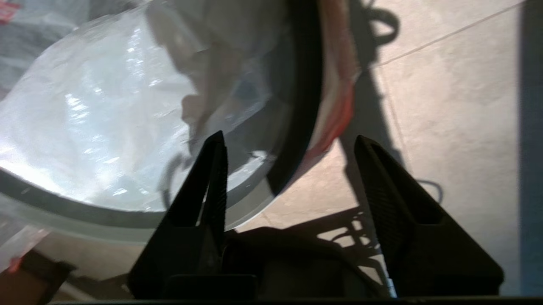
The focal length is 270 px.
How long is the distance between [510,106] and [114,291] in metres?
1.055

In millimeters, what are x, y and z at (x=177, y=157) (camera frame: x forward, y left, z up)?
(161, 55, -2)

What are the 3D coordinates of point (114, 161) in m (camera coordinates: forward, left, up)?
(0.178, 0.102, -0.005)

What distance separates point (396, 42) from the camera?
0.376 m

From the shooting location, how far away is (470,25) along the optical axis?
1.177 feet

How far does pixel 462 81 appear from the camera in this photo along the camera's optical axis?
40.3cm

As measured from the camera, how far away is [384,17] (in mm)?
359

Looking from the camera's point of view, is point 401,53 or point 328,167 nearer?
point 401,53

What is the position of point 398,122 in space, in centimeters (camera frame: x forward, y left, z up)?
(44.8, -20.9, 5.1)

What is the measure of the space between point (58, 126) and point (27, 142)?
30 millimetres

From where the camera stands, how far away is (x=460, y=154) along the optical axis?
1.559ft

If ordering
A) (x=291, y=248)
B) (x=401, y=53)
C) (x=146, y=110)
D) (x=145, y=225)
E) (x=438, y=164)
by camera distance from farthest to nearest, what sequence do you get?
(x=291, y=248)
(x=438, y=164)
(x=401, y=53)
(x=145, y=225)
(x=146, y=110)

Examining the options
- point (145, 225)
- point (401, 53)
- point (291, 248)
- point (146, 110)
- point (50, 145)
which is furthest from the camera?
point (291, 248)

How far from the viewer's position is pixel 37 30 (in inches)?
7.55

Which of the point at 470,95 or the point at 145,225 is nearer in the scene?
the point at 145,225

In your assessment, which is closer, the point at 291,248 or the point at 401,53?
the point at 401,53

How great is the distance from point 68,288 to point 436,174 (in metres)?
1.034

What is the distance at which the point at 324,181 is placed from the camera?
0.530 meters

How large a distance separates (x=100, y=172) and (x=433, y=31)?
16.50 inches

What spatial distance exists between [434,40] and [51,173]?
45.1 centimetres

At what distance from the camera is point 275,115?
0.513 feet

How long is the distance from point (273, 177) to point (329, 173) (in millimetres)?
368

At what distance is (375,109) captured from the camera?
0.438 m
